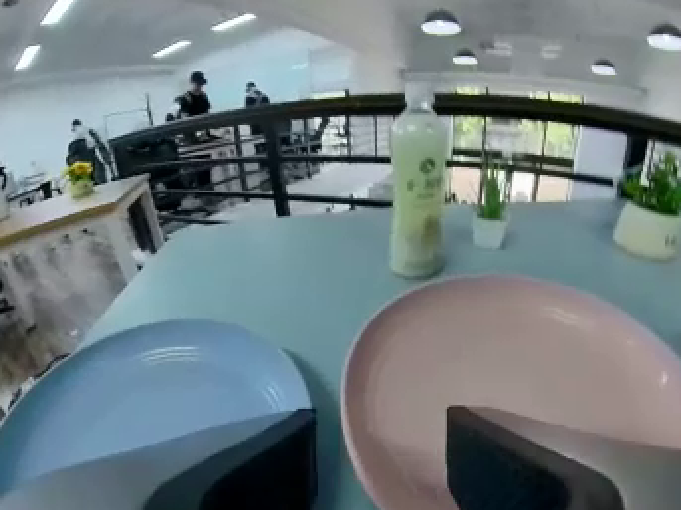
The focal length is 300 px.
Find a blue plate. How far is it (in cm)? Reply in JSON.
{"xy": [163, 380], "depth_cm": 20.5}
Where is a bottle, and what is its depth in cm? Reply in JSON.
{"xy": [419, 137], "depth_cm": 28.9}
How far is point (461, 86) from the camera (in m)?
6.125
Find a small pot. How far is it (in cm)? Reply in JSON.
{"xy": [644, 233], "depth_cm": 39.6}
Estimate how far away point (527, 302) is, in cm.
26.5
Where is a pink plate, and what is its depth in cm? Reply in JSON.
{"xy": [535, 348], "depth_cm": 23.7}
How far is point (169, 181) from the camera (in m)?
2.343
